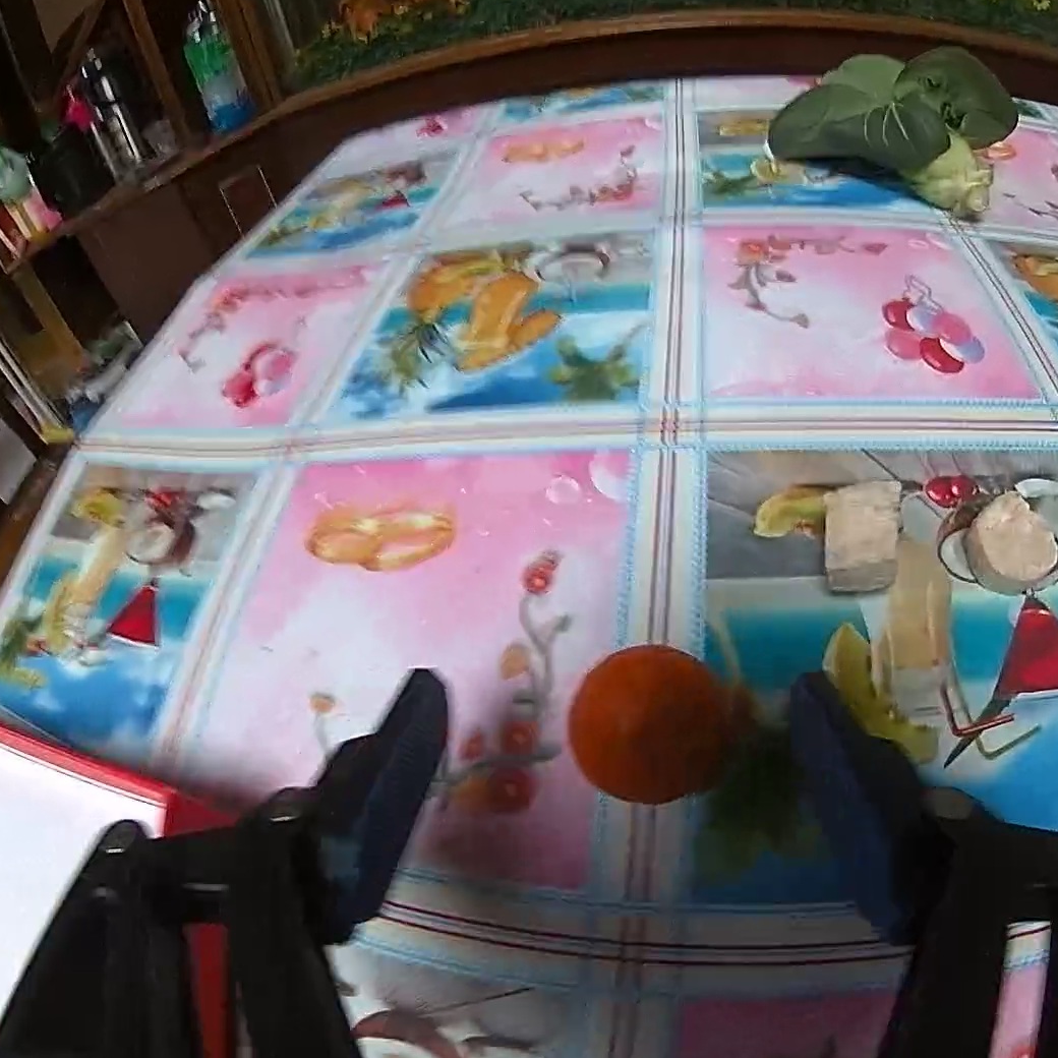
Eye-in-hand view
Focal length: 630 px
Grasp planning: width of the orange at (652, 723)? Best guess: 32 mm.
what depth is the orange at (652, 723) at Approximately 115 mm.
